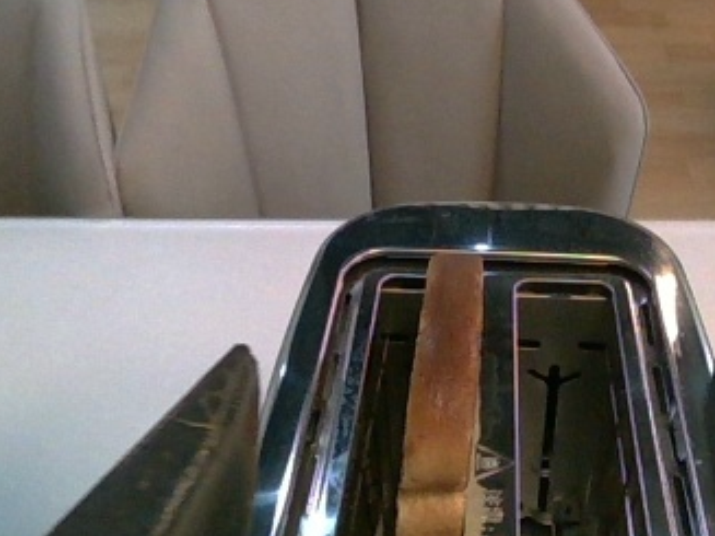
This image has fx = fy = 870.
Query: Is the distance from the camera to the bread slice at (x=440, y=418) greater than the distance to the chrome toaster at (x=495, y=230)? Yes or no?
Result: No
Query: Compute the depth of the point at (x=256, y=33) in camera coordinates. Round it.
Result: About 83 centimetres from the camera.
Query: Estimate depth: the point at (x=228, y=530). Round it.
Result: That's 9 centimetres.
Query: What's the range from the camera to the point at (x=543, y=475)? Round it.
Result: The depth is 41 centimetres.
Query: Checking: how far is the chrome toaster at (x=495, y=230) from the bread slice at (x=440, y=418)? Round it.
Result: The distance is about 13 centimetres.
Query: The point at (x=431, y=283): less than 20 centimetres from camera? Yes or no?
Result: No
